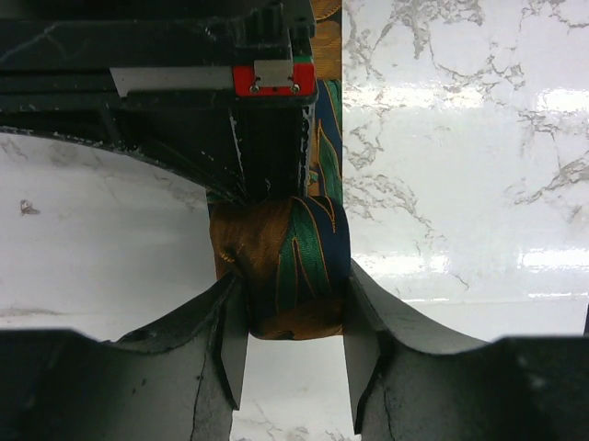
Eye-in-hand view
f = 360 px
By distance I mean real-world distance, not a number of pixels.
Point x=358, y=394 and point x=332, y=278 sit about 4 cm from each other.
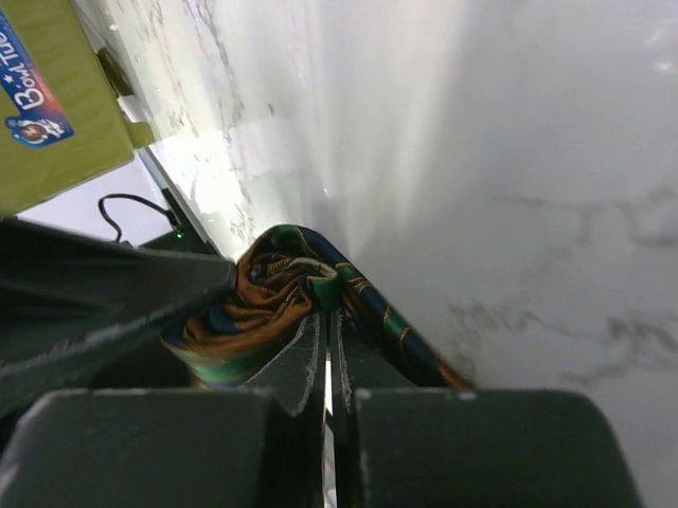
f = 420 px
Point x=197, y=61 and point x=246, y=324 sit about 12 cm from each other.
